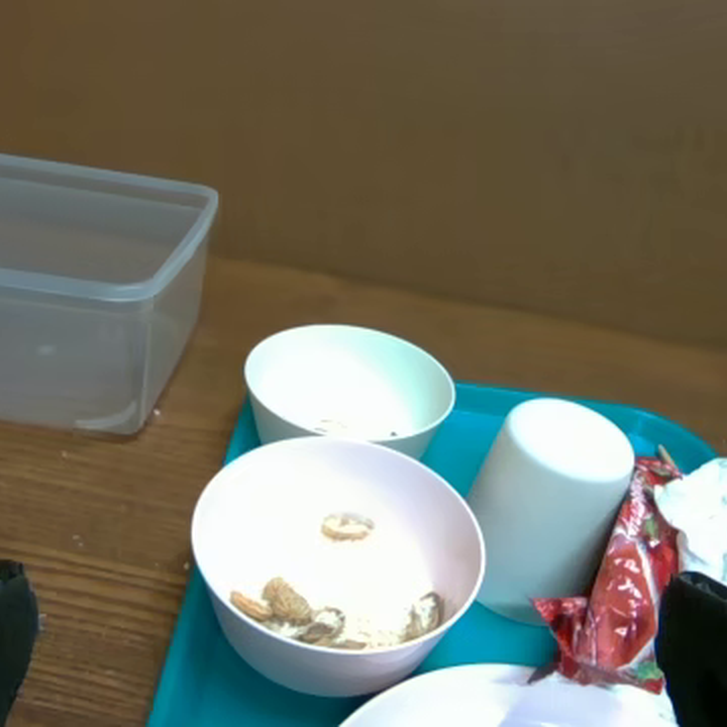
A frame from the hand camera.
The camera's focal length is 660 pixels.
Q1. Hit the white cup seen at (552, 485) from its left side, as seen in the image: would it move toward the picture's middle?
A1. no

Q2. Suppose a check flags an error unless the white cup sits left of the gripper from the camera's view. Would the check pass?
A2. no

